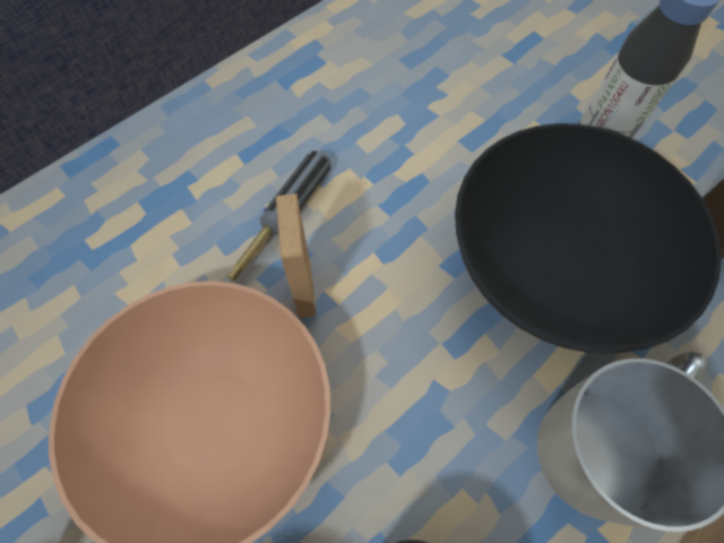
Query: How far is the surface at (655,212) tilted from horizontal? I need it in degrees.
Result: 52
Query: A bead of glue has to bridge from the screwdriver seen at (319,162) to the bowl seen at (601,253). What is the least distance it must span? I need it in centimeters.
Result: 10.9
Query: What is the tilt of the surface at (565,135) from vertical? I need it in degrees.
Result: 16
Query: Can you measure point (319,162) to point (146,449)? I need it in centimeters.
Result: 23.3
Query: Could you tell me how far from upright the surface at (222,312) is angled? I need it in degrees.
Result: 33
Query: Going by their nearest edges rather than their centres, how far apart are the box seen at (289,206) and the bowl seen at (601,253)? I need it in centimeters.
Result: 9.8
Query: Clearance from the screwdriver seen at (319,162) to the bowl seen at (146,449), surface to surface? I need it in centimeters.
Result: 3.2
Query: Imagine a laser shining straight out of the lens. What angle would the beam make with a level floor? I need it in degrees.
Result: 65
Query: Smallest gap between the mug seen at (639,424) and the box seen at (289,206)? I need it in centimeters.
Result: 16.2
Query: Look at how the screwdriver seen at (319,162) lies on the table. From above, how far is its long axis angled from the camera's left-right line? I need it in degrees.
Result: 60
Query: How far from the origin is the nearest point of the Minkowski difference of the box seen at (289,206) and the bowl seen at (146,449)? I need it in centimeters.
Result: 1.0
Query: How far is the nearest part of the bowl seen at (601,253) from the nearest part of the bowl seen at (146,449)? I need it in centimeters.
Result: 10.5
